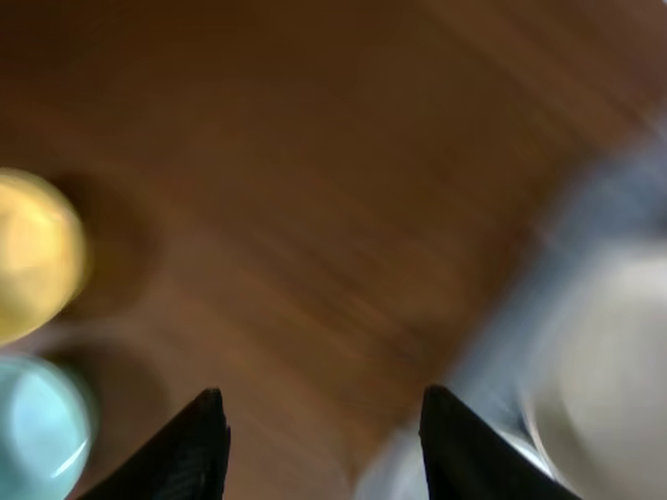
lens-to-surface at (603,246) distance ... 40.1 cm
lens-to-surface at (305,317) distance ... 37.5 cm
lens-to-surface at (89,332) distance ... 36.0 cm
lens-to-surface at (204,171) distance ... 37.5 cm
